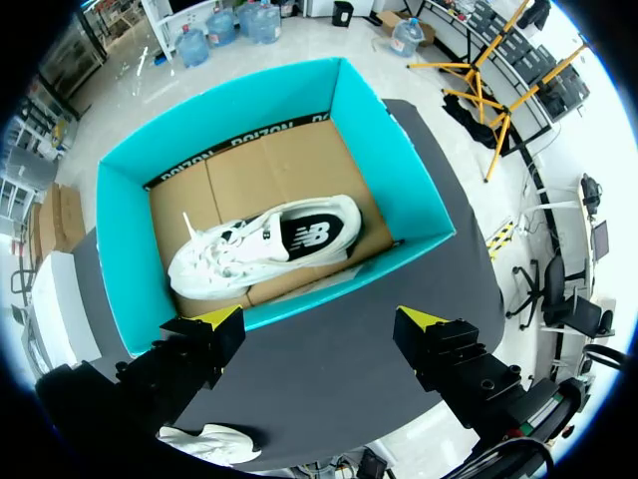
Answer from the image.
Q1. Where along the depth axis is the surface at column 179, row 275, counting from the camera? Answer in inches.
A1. 9.6 in

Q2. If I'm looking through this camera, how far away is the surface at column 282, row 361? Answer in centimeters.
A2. 30.4 cm

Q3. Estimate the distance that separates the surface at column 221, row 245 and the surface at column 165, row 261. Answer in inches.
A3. 6.7 in

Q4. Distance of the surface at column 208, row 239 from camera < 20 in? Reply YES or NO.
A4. YES

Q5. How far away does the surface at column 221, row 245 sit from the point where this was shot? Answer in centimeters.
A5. 23.5 cm

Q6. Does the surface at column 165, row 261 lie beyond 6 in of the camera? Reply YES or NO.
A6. YES

